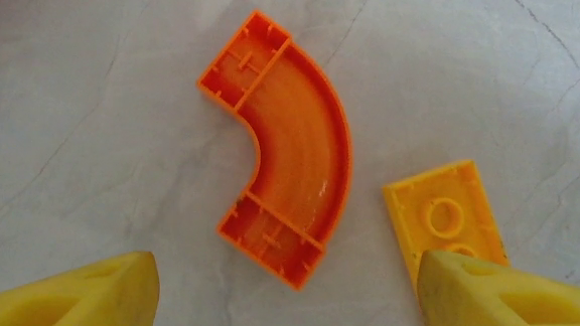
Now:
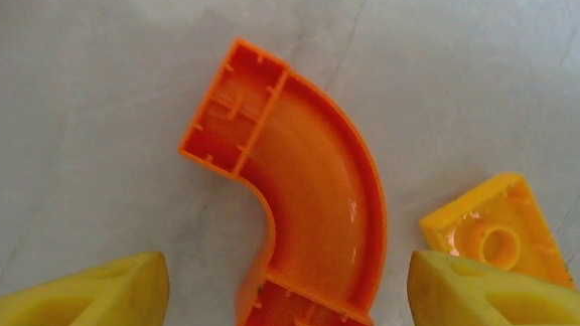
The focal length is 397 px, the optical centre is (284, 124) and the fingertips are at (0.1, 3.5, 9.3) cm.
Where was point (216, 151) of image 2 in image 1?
[225, 89]
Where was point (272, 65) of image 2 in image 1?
[278, 34]
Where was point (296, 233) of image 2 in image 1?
[276, 167]
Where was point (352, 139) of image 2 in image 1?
[333, 104]
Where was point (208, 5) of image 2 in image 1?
out of view
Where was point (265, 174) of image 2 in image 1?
[259, 116]
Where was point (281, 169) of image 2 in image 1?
[272, 115]
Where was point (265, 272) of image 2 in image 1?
[246, 190]
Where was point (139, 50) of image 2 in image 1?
[181, 15]
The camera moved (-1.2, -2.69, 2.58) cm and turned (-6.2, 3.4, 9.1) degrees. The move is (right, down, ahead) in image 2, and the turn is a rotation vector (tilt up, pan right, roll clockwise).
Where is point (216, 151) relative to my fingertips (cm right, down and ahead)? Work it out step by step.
In image 1: (225, 89)
Lens distortion: small
Corrected for the turn = (225, 89) rotated by (6.2, -3.4, -9.1) degrees = (191, 57)
Disparity in y = 57 - 151 = -94 px
Pixels from centre = 57 - 124 = -67 px
Depth = (focal length * move down - pixels from centre * move ahead) / disparity = (397 * (-2.69) - (-67) * 2.58) / (-94) = (-1067.93 - (-172.86)) / (-94) = -895.07 / (-94) = 9.5 cm
Right of the camera = (x - centre x) * depth / focal length = (216 - 284) * 9.5 / 397 = -1.6 cm
Down from the camera = (y - centre y) * depth / focal length = (151 - 124) * 9.5 / 397 = 0.6 cm
From the fingertips = (right, down, depth) - fingertips = (-1.6, 0.6, 9.5) - (0.1, 3.5, 9.3) = (-1.7, -2.9, 0.2) cm
Would the fingertips close on that exact spot? no
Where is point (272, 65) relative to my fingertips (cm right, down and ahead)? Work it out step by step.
In image 1: (278, 34)
Lens distortion: small
Corrected for the turn = (278, 34) rotated by (6.2, -3.4, -9.1) degrees = (236, -9)
Disparity in y = -9 - 65 = -74 px
Pixels from centre = -9 - 124 = -133 px
Depth = (focal length * move down - pixels from centre * move ahead) / disparity = (397 * (-2.69) - (-133) * 2.58) / (-74) = (-1067.93 - (-343.14)) / (-74) = -724.79 / (-74) = 9.8 cm
Right of the camera = (x - centre x) * depth / focal length = (272 - 284) * 9.8 / 397 = -0.3 cm
Down from the camera = (y - centre y) * depth / focal length = (65 - 124) * 9.8 / 397 = -1.5 cm
From the fingertips = (right, down, depth) - fingertips = (-0.3, -1.5, 9.8) - (0.1, 3.5, 9.3) = (-0.4, -5.0, 0.5) cm
Would the fingertips close on that exact spot? no
